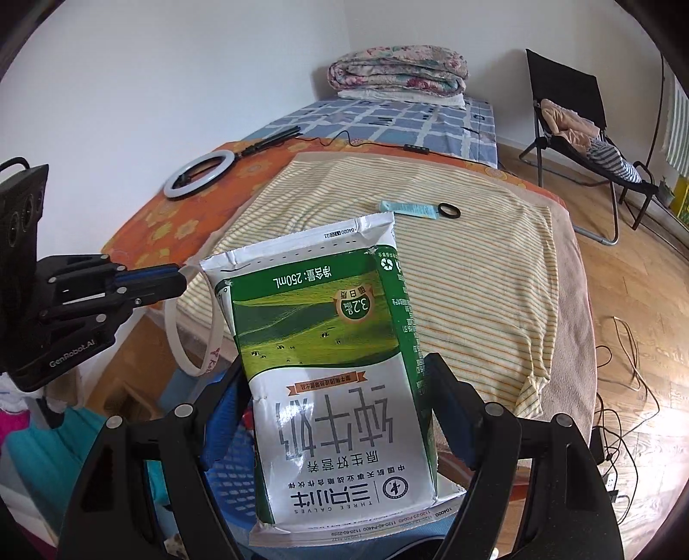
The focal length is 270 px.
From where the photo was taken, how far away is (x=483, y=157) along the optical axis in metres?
0.61

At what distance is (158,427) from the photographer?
6.1 cm

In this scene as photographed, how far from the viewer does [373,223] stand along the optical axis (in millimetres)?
115

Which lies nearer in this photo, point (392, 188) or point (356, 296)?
point (356, 296)

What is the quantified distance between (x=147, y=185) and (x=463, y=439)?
98.3cm

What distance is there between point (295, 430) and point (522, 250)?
422 mm

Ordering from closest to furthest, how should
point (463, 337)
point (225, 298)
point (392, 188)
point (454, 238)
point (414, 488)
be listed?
point (414, 488)
point (225, 298)
point (463, 337)
point (454, 238)
point (392, 188)

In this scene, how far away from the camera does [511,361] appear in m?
0.25

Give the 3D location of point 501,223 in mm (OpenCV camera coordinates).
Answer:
(278, -108, 386)

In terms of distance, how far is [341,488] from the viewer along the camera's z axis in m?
0.07

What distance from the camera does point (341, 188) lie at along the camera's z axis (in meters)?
0.49

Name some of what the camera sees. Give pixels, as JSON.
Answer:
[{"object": "band", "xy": [190, 345]}]

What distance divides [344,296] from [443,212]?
37.6cm

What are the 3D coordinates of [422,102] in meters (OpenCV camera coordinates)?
(0.421, -0.931, 1.059)

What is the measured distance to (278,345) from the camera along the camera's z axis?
0.10 meters

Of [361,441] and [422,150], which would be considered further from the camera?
[422,150]

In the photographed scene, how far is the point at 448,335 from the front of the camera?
283 millimetres

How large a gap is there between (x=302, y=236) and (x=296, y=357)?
5.0cm
